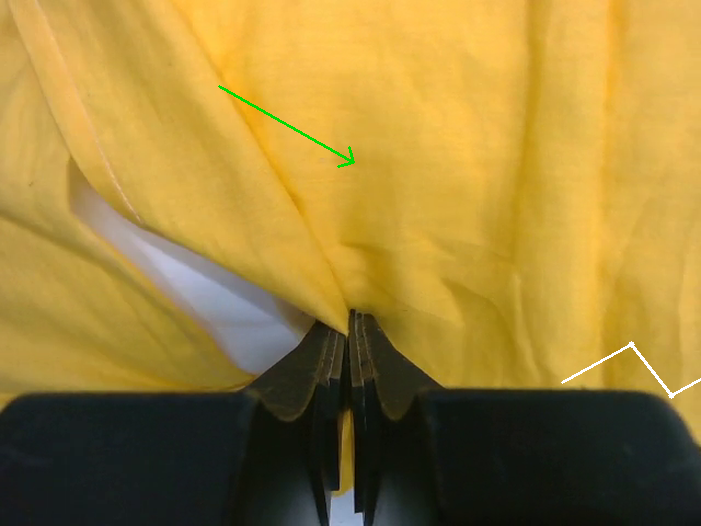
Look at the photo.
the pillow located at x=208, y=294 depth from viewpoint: 0.144 metres
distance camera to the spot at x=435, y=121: 0.133 metres
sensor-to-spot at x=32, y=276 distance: 0.138 metres
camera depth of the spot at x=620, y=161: 0.139 metres
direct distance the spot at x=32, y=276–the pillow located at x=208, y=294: 0.057 metres
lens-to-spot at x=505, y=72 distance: 0.132 metres
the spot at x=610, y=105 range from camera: 0.135 metres
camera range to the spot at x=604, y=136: 0.137 metres
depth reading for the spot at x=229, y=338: 0.147 metres
